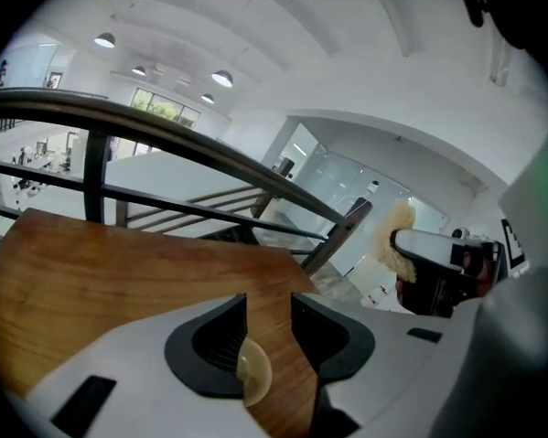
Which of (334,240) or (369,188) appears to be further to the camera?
(334,240)

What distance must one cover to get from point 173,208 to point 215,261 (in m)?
0.226

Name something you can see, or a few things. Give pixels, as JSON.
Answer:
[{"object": "small translucent yellowish bowl", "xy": [254, 371]}]

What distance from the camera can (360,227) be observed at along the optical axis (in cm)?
292.1

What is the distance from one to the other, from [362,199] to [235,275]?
1.328 meters

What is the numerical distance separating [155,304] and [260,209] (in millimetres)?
2210

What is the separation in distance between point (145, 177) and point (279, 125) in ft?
8.997

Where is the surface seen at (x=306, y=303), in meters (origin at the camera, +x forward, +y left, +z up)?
(0.082, -0.022, -0.055)

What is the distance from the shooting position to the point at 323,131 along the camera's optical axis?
317.4 cm

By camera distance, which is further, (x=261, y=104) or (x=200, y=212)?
(x=261, y=104)

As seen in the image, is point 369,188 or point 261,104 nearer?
point 369,188

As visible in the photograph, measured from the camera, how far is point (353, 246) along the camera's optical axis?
295.8 cm

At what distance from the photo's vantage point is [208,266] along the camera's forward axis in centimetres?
34.4

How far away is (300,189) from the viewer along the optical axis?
62.9cm

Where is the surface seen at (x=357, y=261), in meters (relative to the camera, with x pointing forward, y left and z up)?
(2.829, -1.909, -0.968)

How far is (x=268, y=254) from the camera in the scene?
22.42 inches

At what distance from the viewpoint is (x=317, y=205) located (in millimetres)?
756

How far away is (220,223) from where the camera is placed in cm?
215.7
